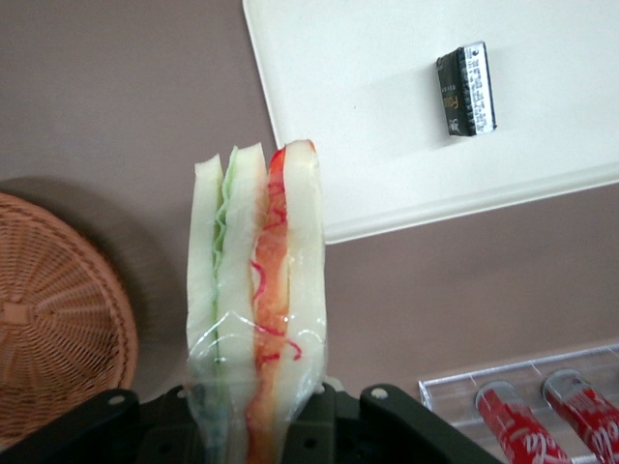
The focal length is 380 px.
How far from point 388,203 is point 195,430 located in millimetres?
331

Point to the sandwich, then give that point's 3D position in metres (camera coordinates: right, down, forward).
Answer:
[259,308], at (-0.016, 0.023, 0.118)

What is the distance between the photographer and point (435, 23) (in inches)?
13.62

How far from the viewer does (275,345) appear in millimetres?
112

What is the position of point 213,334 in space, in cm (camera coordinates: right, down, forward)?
(-3.1, 3.0, 11.6)

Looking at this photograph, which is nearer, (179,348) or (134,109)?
(134,109)

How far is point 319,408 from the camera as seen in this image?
10.7 cm

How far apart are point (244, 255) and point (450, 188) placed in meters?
0.316

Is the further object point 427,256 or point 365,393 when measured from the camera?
point 427,256

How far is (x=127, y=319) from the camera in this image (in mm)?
368

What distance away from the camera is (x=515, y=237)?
0.407 metres

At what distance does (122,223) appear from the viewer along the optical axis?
0.402 m

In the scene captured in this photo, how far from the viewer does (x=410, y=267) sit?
41.7 cm

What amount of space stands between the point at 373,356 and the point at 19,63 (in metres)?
0.479

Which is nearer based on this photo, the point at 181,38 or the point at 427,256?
the point at 181,38

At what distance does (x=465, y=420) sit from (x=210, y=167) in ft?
1.555

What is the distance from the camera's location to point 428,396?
0.462 metres

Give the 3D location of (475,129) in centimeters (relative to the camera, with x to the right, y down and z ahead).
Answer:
(14.1, -9.3, 32.2)
